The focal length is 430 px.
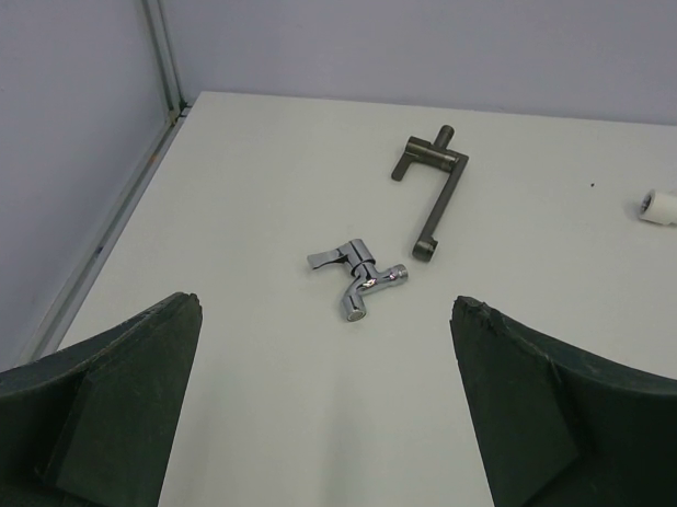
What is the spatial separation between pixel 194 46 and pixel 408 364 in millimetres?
567

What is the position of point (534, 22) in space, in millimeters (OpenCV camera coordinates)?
(273, -323, 595)

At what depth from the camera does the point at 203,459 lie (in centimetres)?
32.6

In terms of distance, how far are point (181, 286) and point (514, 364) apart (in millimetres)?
387

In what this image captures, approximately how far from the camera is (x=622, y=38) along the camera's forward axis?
604 millimetres

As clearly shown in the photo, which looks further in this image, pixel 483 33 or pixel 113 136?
pixel 483 33

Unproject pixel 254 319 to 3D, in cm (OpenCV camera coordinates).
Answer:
(-8.0, 6.3, 41.0)

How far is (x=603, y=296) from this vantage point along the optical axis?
1.467 ft

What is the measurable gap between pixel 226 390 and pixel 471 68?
22.55 inches

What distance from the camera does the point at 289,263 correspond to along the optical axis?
0.458m

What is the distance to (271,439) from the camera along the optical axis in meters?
0.338

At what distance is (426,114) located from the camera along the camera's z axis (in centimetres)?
67.3

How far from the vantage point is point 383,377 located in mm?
377

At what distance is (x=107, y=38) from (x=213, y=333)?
402mm

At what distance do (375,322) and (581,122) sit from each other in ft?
1.701

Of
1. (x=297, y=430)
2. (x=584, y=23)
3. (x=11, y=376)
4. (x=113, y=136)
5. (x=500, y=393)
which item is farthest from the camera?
(x=584, y=23)

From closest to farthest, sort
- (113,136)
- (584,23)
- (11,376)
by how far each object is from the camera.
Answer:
(11,376)
(113,136)
(584,23)

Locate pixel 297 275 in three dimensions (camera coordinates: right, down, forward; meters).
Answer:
(-0.043, 0.023, 0.447)

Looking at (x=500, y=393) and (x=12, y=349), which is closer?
(x=500, y=393)

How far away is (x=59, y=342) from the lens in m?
0.400

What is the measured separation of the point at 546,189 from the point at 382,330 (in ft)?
1.041

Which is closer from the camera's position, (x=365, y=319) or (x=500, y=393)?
(x=500, y=393)

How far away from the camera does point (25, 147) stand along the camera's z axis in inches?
16.22
